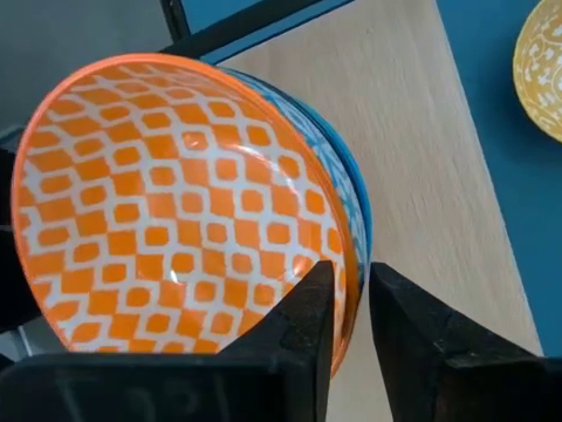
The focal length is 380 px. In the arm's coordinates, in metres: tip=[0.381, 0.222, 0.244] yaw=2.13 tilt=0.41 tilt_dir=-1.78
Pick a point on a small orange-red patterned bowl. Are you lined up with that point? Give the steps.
Small orange-red patterned bowl: pixel (178, 212)
Spot straight below the gripper: (392, 232)
Error right in the image ≈ -0.079 m
Error up in the image ≈ 0.014 m
Image right, in the arm's axes = (cos(yaw), sin(yaw)) = (cos(2.13), sin(2.13)) = (-0.531, 0.848)
Image up, in the arm's axes = (-sin(yaw), cos(yaw)) = (-0.848, -0.531)
Move = error right · image right + error up · image up = -0.079 · (-0.531, 0.848) + 0.014 · (-0.848, -0.531) = (0.030, -0.074) m
New position = tip + move = (0.381, 0.222) + (0.030, -0.074) = (0.411, 0.148) m
Length of the move = √(0.030² + (-0.074)²) = 0.080 m
Lined up (within 0.02 m)? 0.080 ≥ 0.02, so no
